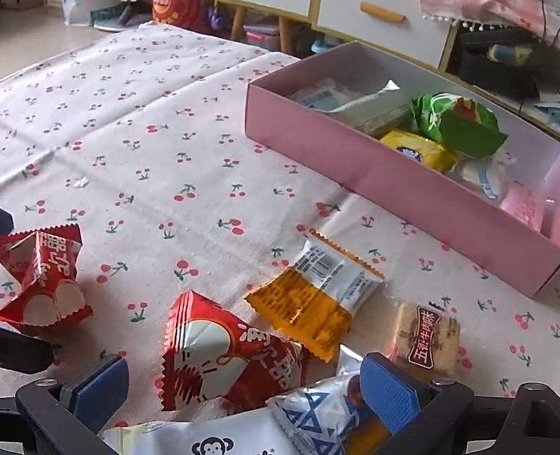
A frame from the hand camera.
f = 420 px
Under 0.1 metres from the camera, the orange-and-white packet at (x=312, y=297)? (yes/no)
No.
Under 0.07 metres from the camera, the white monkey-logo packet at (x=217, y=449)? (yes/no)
No.
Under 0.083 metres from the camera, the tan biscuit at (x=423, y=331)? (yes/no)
No.
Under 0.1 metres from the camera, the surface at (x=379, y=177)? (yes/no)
No.
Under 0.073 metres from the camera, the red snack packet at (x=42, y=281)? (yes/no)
No.
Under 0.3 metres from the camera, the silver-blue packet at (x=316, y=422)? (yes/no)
Yes.
